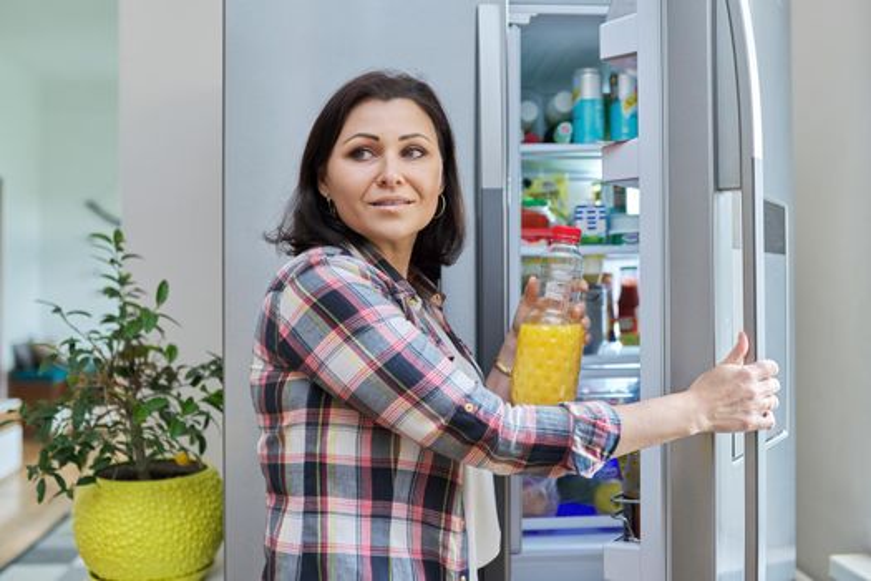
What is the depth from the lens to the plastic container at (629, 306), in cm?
213.3
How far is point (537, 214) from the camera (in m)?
2.04
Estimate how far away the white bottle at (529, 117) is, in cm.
210.9
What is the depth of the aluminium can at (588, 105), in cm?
198.8
